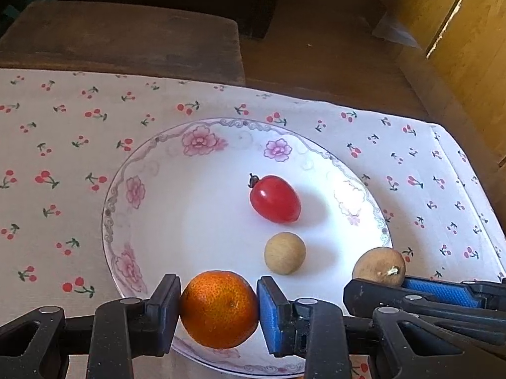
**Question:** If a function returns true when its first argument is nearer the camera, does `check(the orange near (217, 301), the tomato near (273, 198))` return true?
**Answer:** yes

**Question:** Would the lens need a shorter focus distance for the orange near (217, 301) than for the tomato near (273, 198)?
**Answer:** yes

